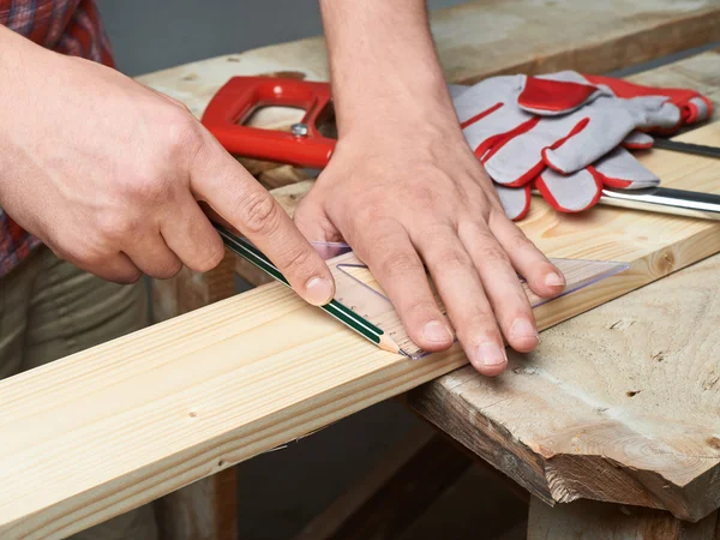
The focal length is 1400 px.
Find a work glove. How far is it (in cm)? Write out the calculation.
Position in the image: (568, 133)
Endpoints: (469, 141), (709, 114)
Size in the image = √((709 - 469)² + (141 - 114)²) = 242 px
Real size ≈ 13.6 cm
Depth = focal length · real size / size in the image = 1400 · 13.6 / 242 = 78.7 cm
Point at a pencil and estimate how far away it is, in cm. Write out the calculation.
Position in the image: (328, 307)
Endpoints: (213, 223), (405, 353)
Size in the image = √((405 - 213)² + (353 - 223)²) = 232 px
Real size ≈ 10.8 cm
Depth = focal length · real size / size in the image = 1400 · 10.8 / 232 = 65.2 cm
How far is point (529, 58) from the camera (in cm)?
98.2
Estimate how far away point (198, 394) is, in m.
0.610
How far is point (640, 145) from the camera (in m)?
0.797
